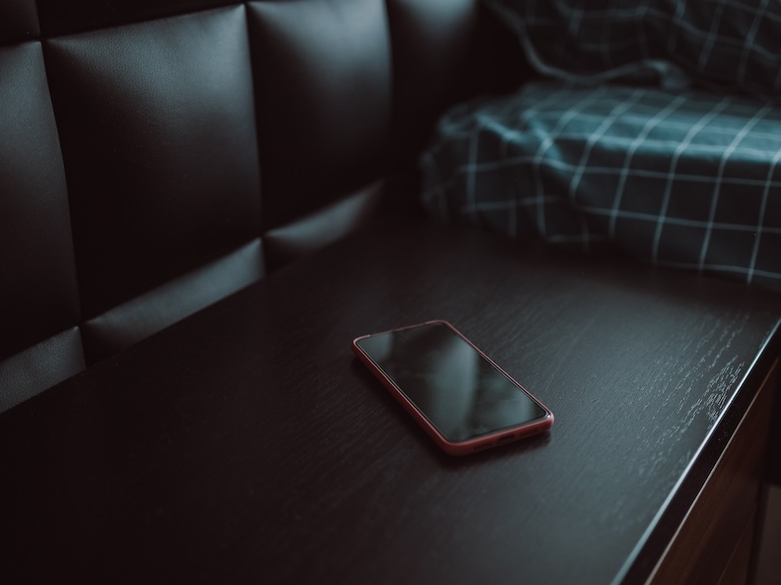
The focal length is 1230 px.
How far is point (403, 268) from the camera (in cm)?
108.7
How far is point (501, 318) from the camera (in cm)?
99.7
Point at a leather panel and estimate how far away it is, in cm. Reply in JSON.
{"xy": [155, 149], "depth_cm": 93.9}
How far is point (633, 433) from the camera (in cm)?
84.6
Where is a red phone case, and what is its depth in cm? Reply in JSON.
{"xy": [431, 427], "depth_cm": 83.2}
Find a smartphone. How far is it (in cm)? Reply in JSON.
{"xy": [452, 387], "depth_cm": 87.7}
